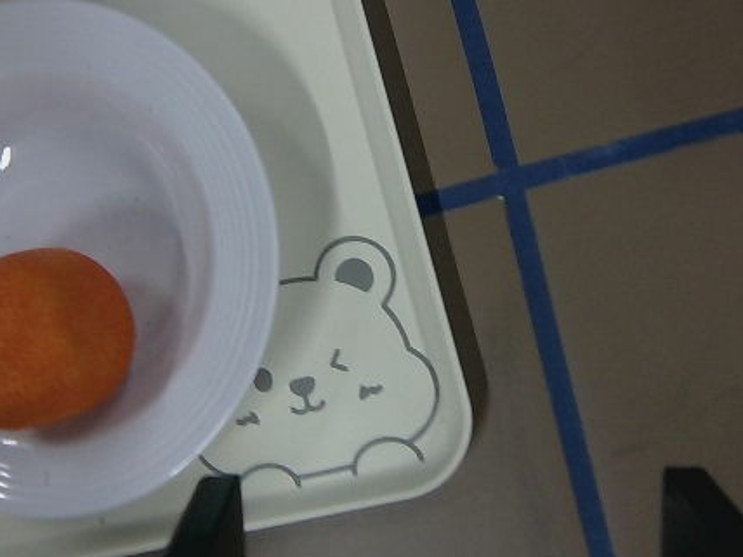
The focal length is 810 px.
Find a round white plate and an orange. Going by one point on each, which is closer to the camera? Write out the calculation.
Round white plate: at (35, 122), depth: about 35.7 cm
Orange: at (32, 334), depth: about 31.3 cm
Compare the depths: 31.3 < 35.7
Closer: orange
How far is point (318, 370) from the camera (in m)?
0.348
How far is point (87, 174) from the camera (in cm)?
35.9
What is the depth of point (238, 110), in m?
0.355
